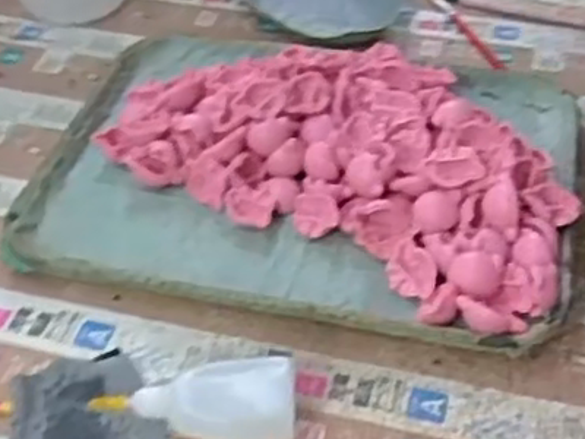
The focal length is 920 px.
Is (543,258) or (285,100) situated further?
(285,100)

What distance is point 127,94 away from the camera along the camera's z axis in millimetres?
671

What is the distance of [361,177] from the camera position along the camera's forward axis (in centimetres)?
57.0

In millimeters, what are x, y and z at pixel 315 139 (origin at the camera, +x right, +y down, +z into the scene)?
(15, -53, 614)

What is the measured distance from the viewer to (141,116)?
0.63 meters

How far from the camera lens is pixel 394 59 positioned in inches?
26.03

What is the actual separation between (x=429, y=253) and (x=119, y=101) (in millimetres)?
267

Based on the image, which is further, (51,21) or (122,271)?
(51,21)

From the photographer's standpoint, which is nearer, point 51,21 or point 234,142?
point 234,142

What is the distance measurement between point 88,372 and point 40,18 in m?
0.38

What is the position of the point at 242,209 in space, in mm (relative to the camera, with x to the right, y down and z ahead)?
(-32, -6, 579)

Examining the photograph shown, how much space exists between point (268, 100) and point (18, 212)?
0.17 metres

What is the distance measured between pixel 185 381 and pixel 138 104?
244mm

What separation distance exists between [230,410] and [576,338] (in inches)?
7.86

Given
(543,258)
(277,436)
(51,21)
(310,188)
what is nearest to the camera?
(277,436)

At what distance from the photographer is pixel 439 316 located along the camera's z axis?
1.647ft

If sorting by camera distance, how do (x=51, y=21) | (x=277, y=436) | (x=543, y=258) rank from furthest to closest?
(x=51, y=21) > (x=543, y=258) > (x=277, y=436)

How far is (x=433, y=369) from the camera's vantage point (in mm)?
503

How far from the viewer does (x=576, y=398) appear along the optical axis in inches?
19.19

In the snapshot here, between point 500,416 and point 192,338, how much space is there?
17.3 cm

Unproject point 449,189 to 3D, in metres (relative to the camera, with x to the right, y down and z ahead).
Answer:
(0.094, -0.018, 0.554)

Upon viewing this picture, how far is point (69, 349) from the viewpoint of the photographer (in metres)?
0.52

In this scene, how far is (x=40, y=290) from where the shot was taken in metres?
0.55
